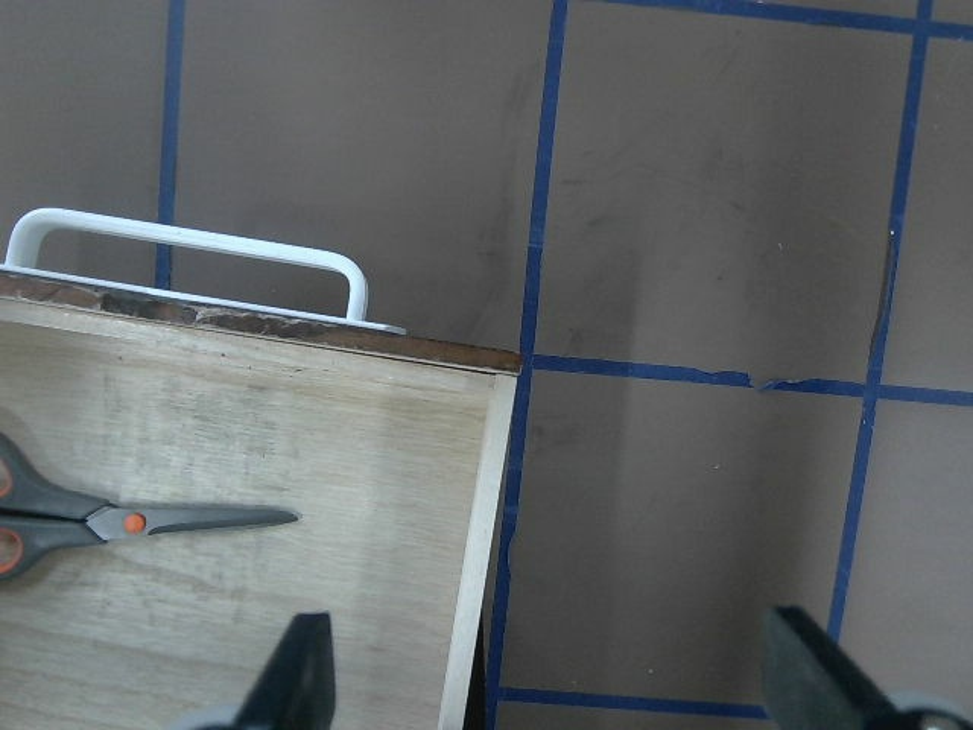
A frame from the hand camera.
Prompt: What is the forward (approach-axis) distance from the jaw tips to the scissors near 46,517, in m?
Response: 0.176

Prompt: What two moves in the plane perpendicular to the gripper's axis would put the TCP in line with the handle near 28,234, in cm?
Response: left: 22.9 / up: 10.4

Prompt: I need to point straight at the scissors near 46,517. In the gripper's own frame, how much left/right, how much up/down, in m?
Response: left: 0.226 / down: 0.031

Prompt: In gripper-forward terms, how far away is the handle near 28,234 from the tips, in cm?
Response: 17.9

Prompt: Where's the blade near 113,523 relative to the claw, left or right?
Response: left

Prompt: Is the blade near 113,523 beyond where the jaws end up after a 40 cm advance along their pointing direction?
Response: no

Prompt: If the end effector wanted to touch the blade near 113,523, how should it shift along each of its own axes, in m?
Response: left: 0.195 / down: 0.035 / forward: 0.178

